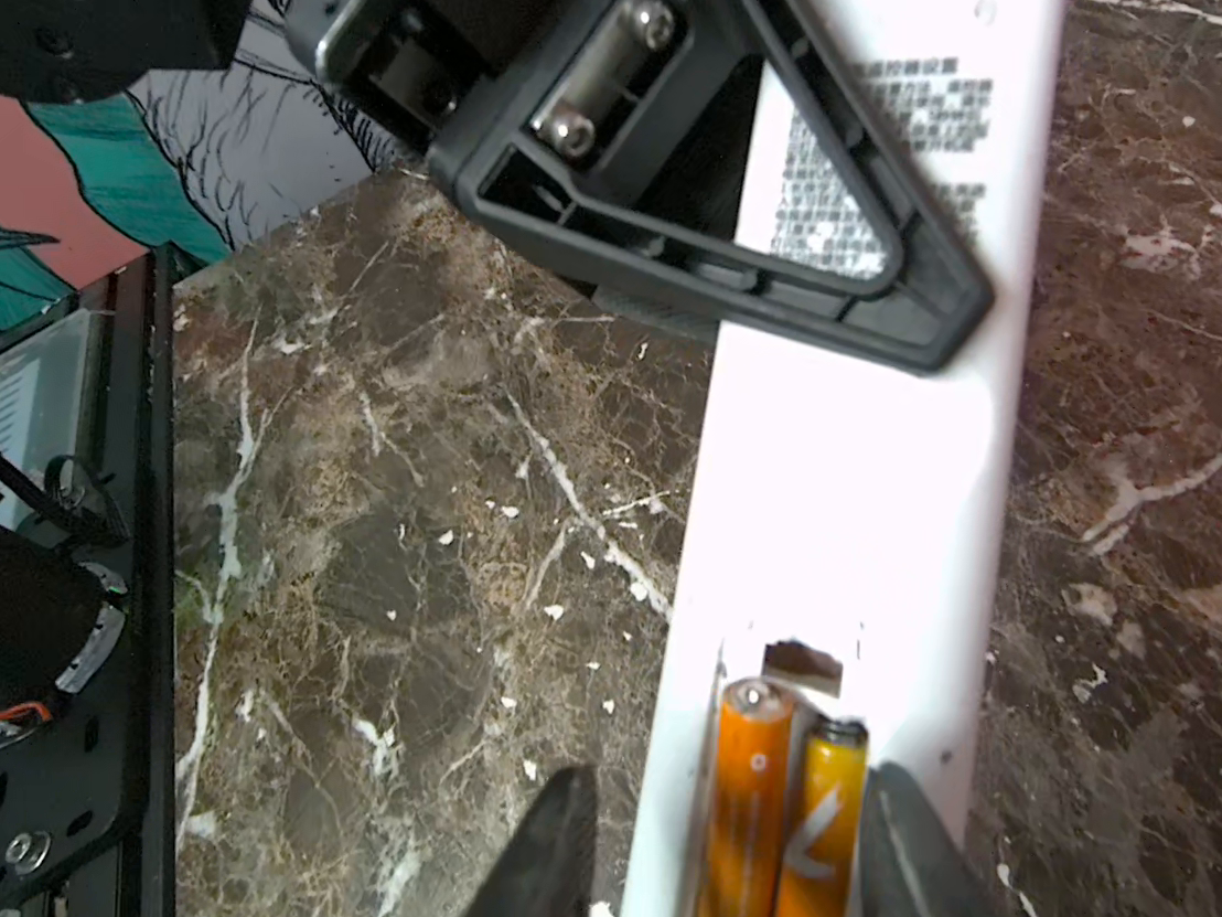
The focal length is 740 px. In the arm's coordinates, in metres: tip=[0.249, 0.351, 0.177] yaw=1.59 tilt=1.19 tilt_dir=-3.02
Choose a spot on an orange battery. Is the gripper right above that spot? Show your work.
Orange battery: pixel (741, 870)
Spot straight below the gripper: (729, 825)
Gap right in the image ≈ 0.001 m
Gap up in the image ≈ -0.004 m
Image right, in the arm's axes = (cos(yaw), sin(yaw)) = (cos(1.59), sin(1.59)) = (-0.019, 1.000)
Image up, in the arm's axes = (-sin(yaw), cos(yaw)) = (-1.000, -0.019)
Move = gap right * image right + gap up * image up = 0.001 * (-0.019, 1.000) + (-0.004) * (-1.000, -0.019) = (0.004, 0.001) m
New position = tip + move = (0.249, 0.351) + (0.004, 0.001) = (0.253, 0.352) m
Distance to move = sqrt(0.004^2 + 0.001^2) = 0.004 m
Lined up (within 0.02 m)? 0.004 < 0.02, so yes
